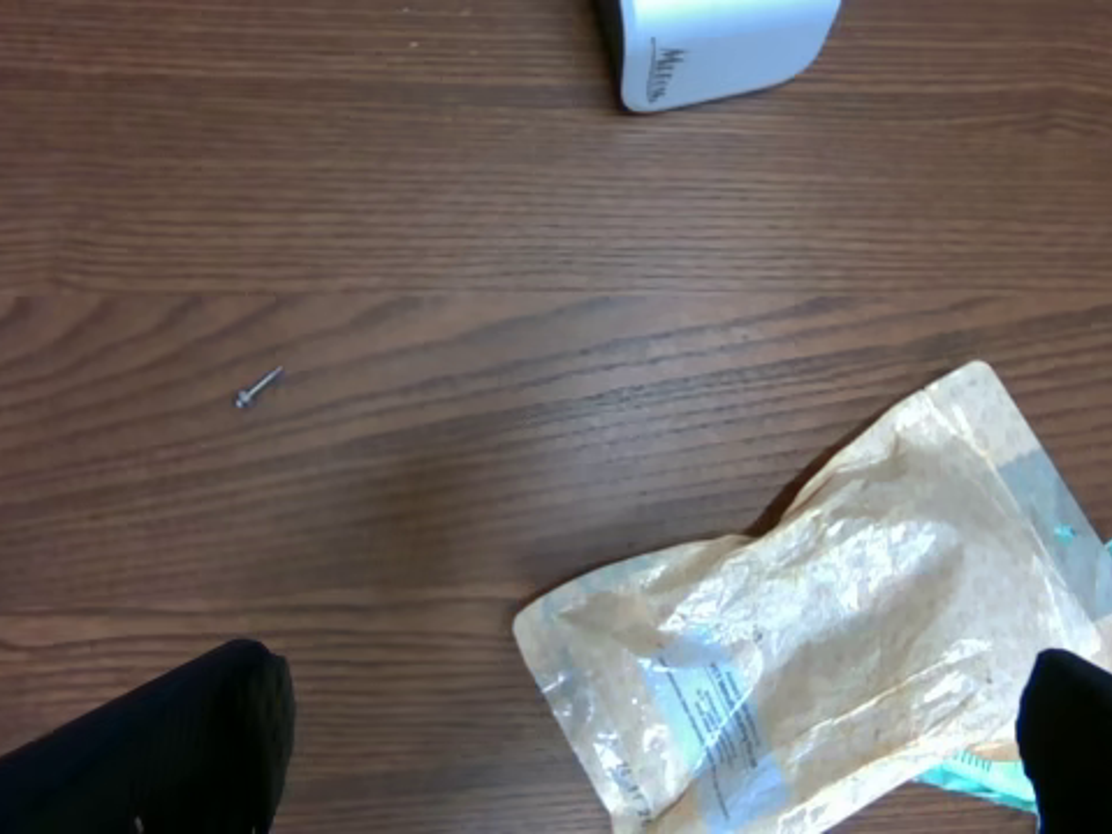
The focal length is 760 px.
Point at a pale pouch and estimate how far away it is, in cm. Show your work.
Position in the image: (772, 670)
Endpoints: (587, 771), (1035, 529)
Size in the image = sqrt((1035 - 587)^2 + (771 - 529)^2) = 509 px
Physical size: about 20.0 cm
Depth = focal length * physical size / size in the image = 760 * 20.0 / 509 = 29.9 cm
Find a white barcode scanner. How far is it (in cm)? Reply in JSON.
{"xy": [700, 49], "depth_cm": 29.1}
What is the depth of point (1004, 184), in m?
0.352
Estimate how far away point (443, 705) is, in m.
0.302
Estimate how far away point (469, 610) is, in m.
0.306
